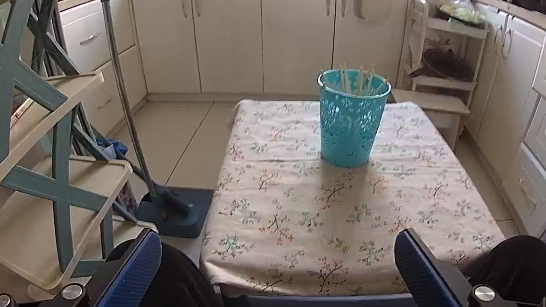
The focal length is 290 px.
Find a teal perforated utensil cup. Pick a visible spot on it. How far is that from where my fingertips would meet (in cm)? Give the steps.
Where the fingertips would meet: at (276, 225), depth ≈ 13.1 cm
Teal perforated utensil cup: at (350, 118), depth ≈ 48.4 cm
Forward = object depth - fingertip depth = 48.4 - 13.1 = 35.3 cm
Right of the fingertips ≈ 12.6 cm
Down from the fingertips ≈ -8.8 cm
Total distance = √(forward² + right² + down²) = √(35.3² + 12.6² + (-8.8)²) = 38.5 cm
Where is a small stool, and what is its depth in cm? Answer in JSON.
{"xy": [444, 110], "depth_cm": 112.9}
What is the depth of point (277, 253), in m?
0.392
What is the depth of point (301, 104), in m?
0.769
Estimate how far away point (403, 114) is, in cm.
72.9
